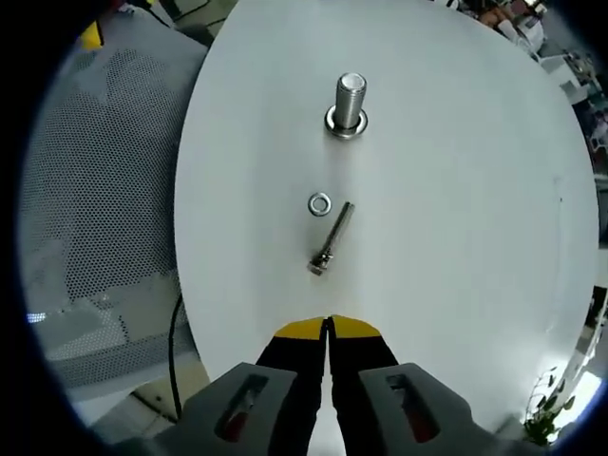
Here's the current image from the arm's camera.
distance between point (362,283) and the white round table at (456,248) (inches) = 4
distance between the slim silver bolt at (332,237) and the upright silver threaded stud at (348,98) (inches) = 4
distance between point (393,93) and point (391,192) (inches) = 4
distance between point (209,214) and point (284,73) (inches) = 7
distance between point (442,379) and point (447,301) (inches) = 5
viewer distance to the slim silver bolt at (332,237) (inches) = 7
